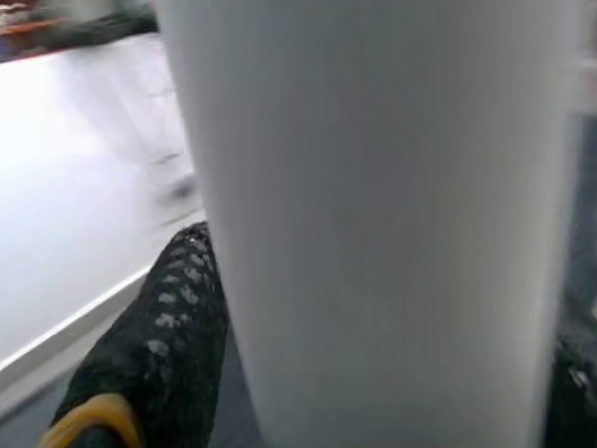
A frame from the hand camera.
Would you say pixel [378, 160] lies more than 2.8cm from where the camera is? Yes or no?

yes

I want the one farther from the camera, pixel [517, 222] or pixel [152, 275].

pixel [152, 275]

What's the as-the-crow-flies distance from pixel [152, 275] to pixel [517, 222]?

5.2cm

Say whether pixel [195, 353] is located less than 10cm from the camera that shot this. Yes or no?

yes

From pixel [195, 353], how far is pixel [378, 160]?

3.8cm

